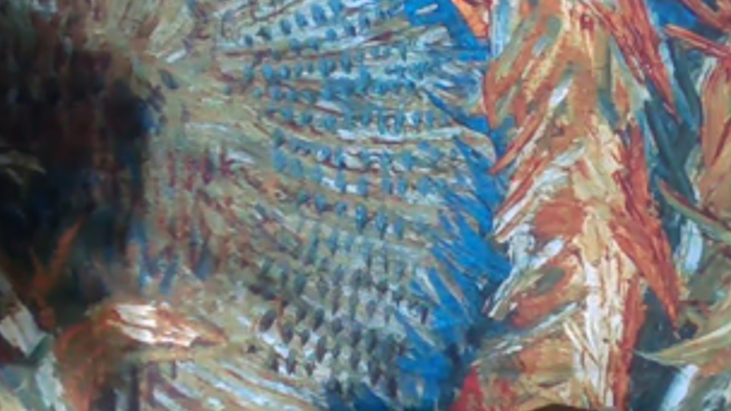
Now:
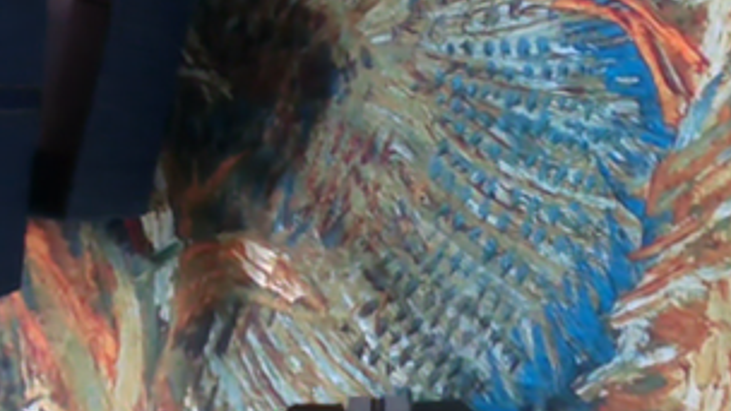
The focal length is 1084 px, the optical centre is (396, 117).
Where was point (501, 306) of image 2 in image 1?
[391, 266]
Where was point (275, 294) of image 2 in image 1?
[168, 345]
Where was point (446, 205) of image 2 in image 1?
[303, 192]
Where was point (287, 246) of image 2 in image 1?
[162, 294]
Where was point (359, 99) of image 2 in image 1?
[177, 123]
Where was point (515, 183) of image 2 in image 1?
[361, 145]
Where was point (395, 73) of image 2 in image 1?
[203, 84]
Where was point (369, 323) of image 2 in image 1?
[273, 334]
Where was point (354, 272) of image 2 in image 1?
[240, 292]
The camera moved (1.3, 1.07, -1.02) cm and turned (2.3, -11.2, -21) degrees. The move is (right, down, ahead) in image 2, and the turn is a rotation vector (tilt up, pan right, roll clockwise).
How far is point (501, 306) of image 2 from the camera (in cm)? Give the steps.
In image 1: (391, 266)
Lens distortion: small
Corrected for the turn = (391, 266) rotated by (-2.3, 11.2, 21) degrees = (538, 339)
Shift in x = 538 − 501 = 37 px
Pixels from centre = 538 − 396 = 142 px
Depth = (focal length × move right − pixels from centre × move ahead) ÷ shift = (1084 × 1.3 − 142 × (-1.02)) ÷ 37 = (1409.2 − (-144.84)) ÷ 37 = 1554.04 ÷ 37 = 42.0 cm
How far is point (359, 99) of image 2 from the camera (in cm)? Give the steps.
In image 1: (177, 123)
Lens distortion: small
Corrected for the turn = (177, 123) rotated by (-2.3, 11.2, 21) degrees = (391, 126)
Shift in x = 391 − 359 = 32 px
Pixels from centre = 391 − 396 = -5 px
Depth = (focal length × move right − pixels from centre × move ahead) ÷ shift = (1084 × 1.3 − (-5) × (-1.02)) ÷ 32 = (1409.2 − 5.1) ÷ 32 = 1404.1 ÷ 32 = 43.9 cm
